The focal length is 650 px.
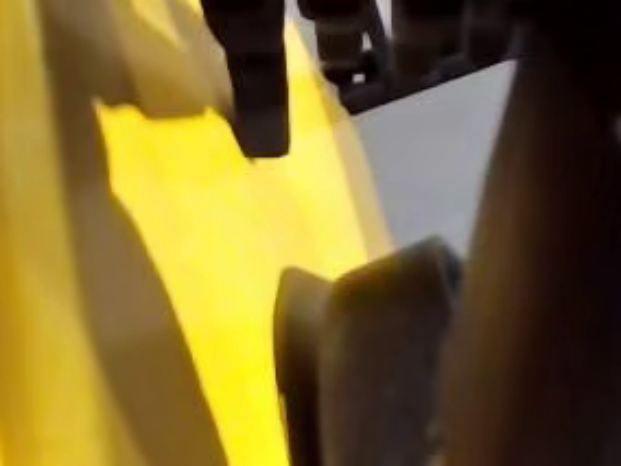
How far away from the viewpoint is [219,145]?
14.8 cm

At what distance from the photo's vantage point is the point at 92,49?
94mm

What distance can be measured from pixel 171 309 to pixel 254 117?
6.1 centimetres

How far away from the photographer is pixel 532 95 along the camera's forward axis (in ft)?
0.172

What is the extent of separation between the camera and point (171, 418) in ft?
0.294

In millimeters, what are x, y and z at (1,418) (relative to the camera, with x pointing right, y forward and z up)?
(-28, 64, -17)

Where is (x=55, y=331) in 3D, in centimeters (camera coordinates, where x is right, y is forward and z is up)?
(-2.6, 7.0, -1.0)

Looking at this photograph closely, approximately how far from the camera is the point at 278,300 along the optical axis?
160 millimetres

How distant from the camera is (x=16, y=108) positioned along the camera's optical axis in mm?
74

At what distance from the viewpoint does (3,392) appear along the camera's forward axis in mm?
65

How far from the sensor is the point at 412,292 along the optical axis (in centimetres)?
14.8

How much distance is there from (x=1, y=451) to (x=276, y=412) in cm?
7.9

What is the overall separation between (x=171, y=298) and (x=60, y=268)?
0.097 ft

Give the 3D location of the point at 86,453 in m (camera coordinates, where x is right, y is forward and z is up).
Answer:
(-0.022, 0.069, -0.022)

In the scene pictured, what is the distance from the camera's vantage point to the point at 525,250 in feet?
0.180

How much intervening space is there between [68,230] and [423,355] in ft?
0.289

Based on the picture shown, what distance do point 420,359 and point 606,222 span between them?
0.099 m

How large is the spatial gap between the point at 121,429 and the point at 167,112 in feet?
0.205
